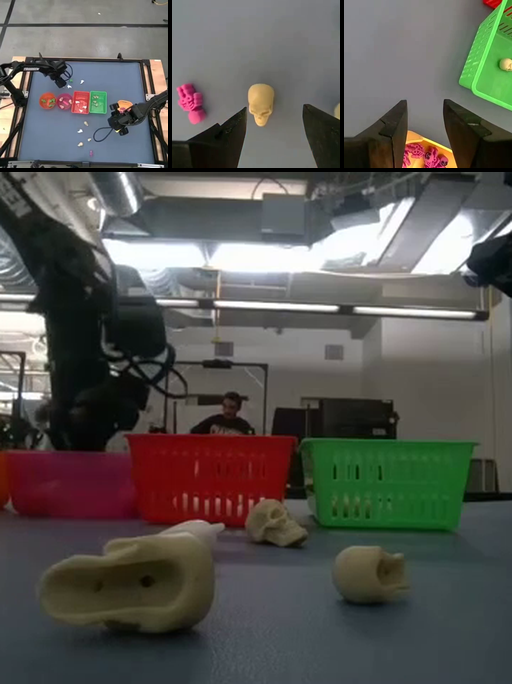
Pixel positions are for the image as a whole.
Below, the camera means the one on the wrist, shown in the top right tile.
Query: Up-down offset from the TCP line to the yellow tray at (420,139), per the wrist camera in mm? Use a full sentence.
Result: Viewed through the wrist-mounted camera, the yellow tray at (420,139) is displaced vertically from the gripper's boresight by 49 millimetres down.
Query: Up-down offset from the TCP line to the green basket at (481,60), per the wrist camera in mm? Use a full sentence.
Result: Viewed through the wrist-mounted camera, the green basket at (481,60) is displaced vertically from the gripper's boresight by 25 millimetres up.
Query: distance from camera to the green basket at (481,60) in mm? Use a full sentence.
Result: Looking through the camera, the green basket at (481,60) is about 149 millimetres away.
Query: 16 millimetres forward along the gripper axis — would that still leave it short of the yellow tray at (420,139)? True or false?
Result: true
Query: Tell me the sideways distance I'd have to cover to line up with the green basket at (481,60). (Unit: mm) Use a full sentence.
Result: The side offset from the fingertips to the green basket at (481,60) works out to 60 millimetres to the right.
